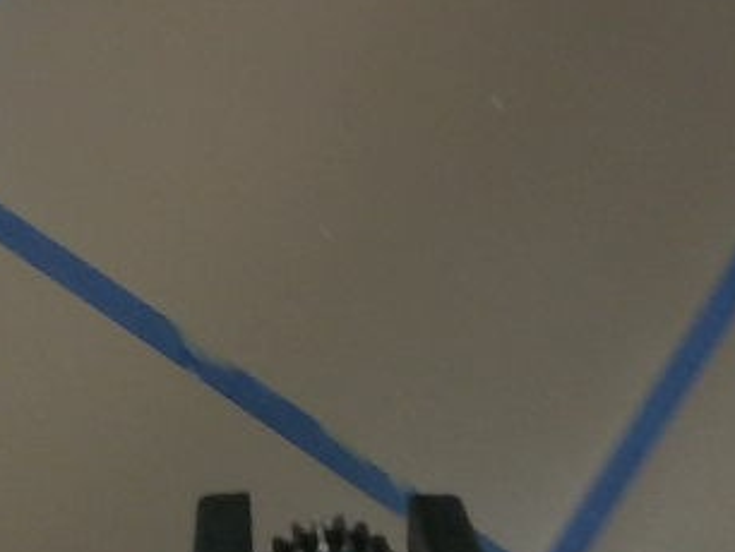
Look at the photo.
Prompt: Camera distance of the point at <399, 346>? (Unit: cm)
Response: The camera is 34.3 cm from the point at <399, 346>.

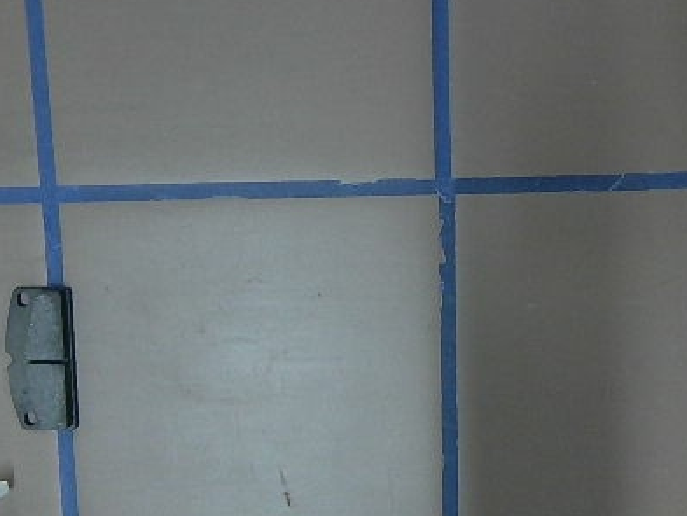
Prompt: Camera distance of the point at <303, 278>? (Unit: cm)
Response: The camera is 50.2 cm from the point at <303, 278>.

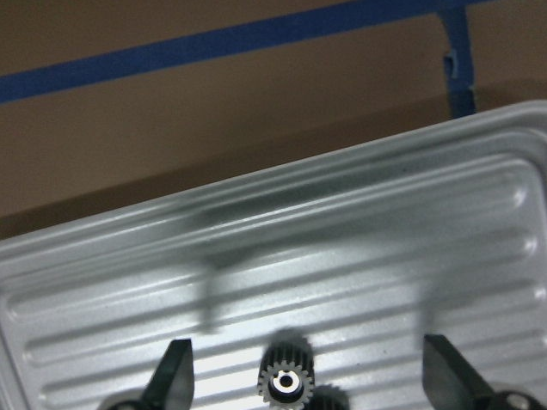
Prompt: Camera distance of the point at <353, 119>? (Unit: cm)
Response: The camera is 14.9 cm from the point at <353, 119>.

